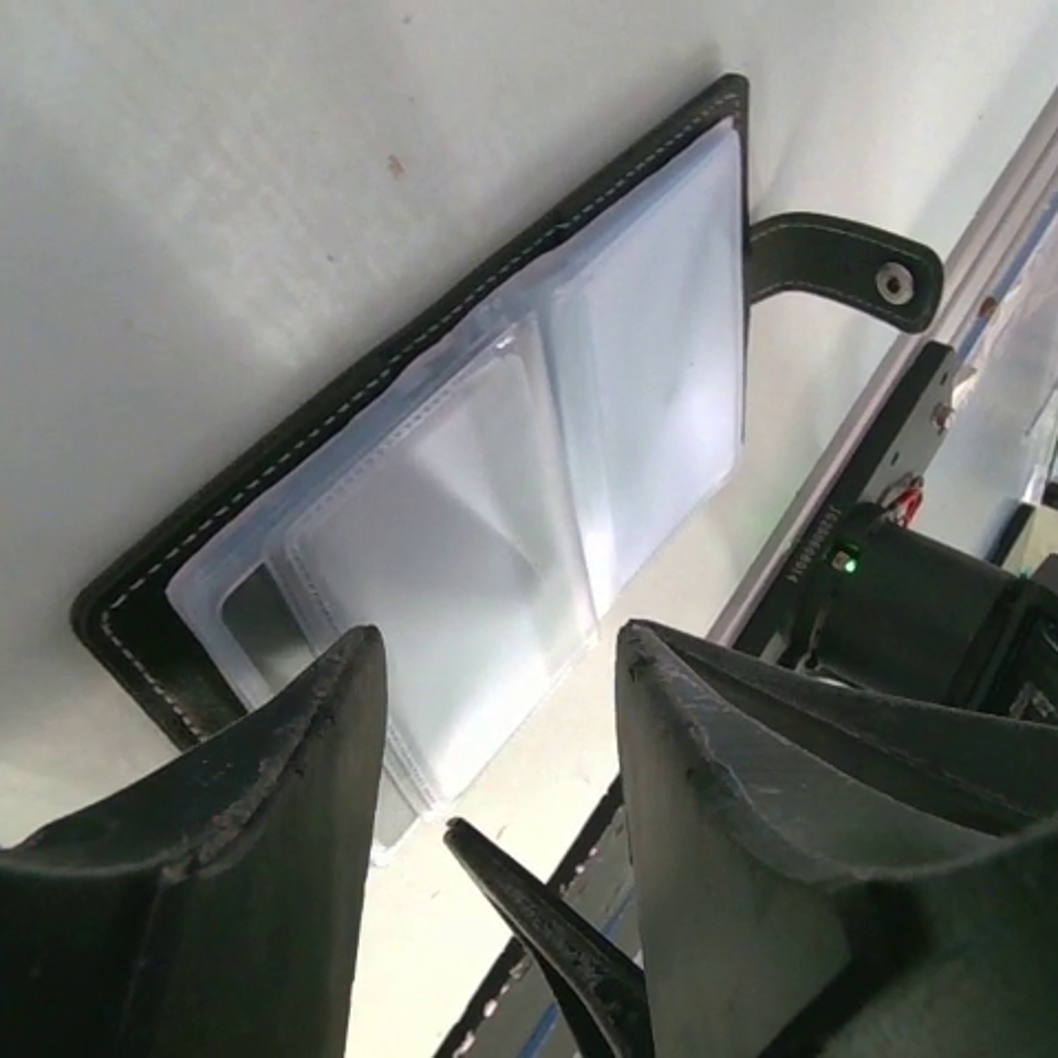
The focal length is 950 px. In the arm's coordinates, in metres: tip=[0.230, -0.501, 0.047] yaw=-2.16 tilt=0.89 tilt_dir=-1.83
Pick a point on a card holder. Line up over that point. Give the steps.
Card holder: at (446, 512)
Where the gripper would land: (397, 587)
Gap right in the picture ≈ 0.013 m
Gap up in the picture ≈ 0.010 m
Picture right, in the arm's axes = (cos(yaw), sin(yaw)) = (cos(-2.16), sin(-2.16)) = (-0.556, -0.831)
Picture up, in the arm's axes = (-sin(yaw), cos(yaw)) = (0.831, -0.556)
Move = gap right × picture right + gap up × picture up = 0.013 × (-0.556, -0.831) + 0.010 × (0.831, -0.556) = (0.001, -0.016) m
New position = tip + move = (0.230, -0.501) + (0.001, -0.016) = (0.231, -0.517) m
Length of the move = √(0.001² + (-0.016)²) = 0.016 m
Already lined up (within 0.02 m)? 0.016 < 0.02, so yes
